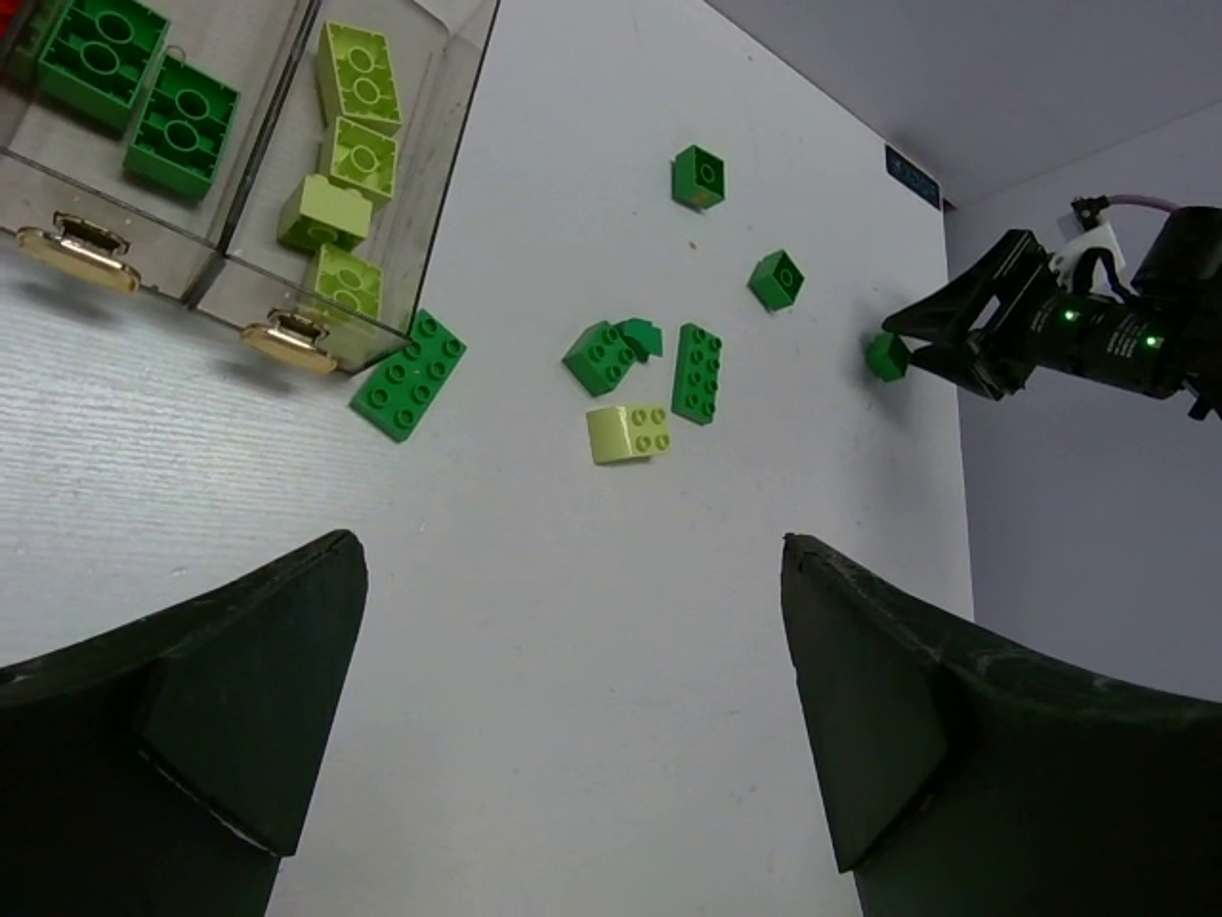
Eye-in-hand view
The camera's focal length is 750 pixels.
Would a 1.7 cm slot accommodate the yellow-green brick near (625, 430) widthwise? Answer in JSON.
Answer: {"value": false}
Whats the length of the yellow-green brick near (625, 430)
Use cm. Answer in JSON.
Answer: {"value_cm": 4.9}
